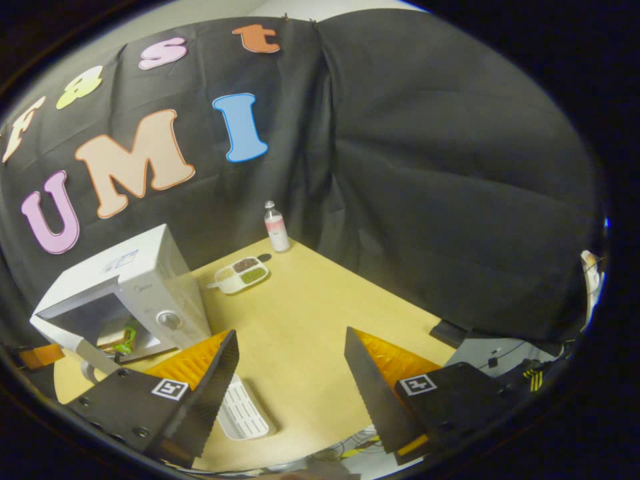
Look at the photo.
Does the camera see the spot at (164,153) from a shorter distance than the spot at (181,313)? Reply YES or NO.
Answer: NO
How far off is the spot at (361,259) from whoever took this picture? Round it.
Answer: Approximately 112 centimetres
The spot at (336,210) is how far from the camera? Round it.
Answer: Approximately 100 centimetres
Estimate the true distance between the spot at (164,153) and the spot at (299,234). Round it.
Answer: Approximately 65 centimetres
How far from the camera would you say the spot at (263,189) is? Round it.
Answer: Approximately 75 centimetres
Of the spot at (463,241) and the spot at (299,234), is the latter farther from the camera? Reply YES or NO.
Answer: YES
